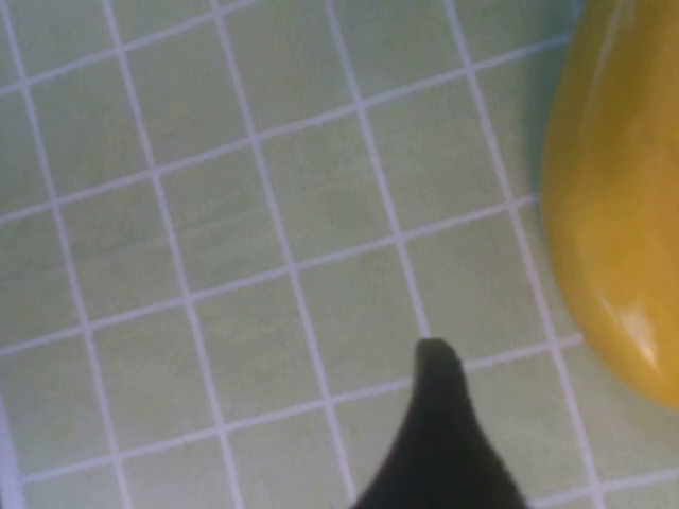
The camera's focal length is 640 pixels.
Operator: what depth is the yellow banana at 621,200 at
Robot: 19.8 cm
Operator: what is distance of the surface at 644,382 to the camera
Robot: 20.3 cm
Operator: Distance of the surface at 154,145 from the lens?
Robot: 25.6 cm
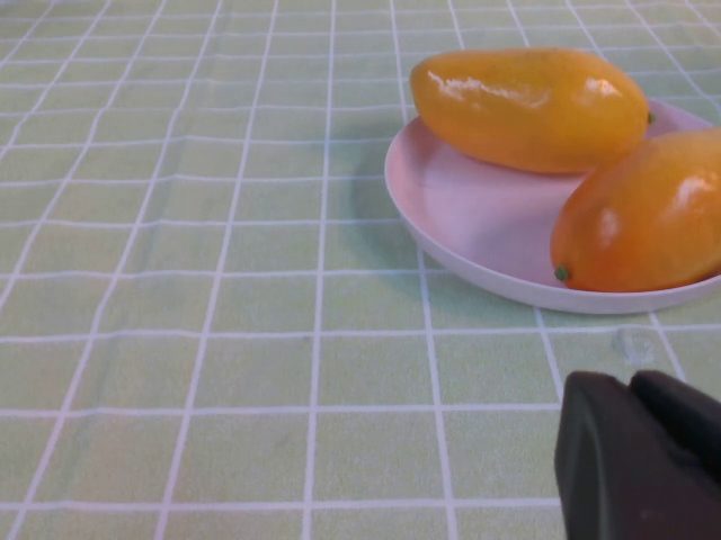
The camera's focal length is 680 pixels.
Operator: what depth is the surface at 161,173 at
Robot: 39.1 cm
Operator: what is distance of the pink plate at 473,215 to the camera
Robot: 35.0 cm
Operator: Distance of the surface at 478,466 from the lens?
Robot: 24.1 cm
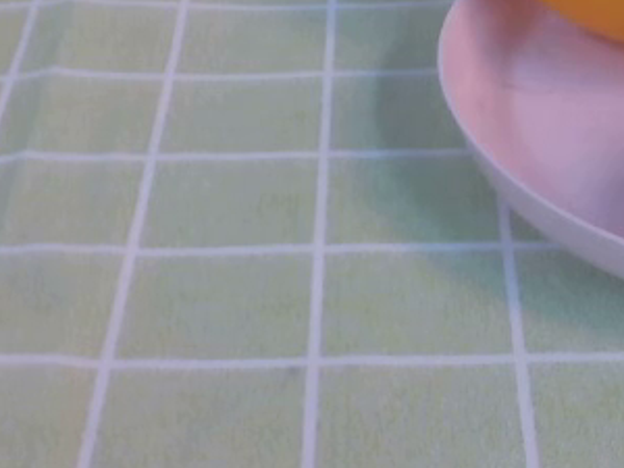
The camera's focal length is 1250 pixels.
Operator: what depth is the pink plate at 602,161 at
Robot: 34.0 cm
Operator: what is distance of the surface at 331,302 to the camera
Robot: 30.7 cm
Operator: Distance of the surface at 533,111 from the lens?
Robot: 35.9 cm
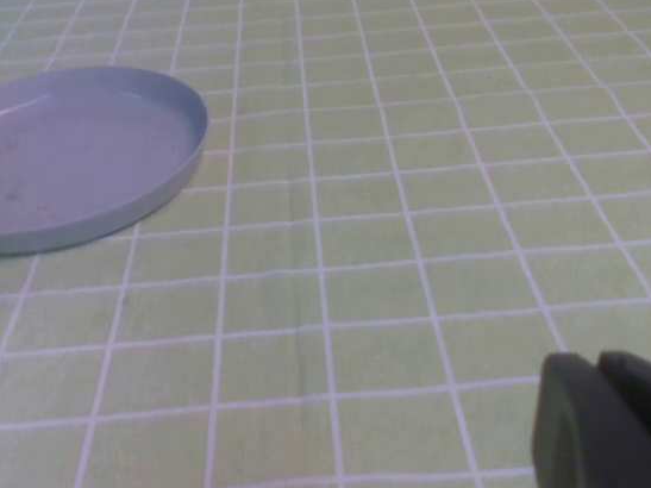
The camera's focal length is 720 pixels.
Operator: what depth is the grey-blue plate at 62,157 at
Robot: 46.4 cm
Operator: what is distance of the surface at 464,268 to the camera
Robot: 35.9 cm
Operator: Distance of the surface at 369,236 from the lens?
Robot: 38.4 cm
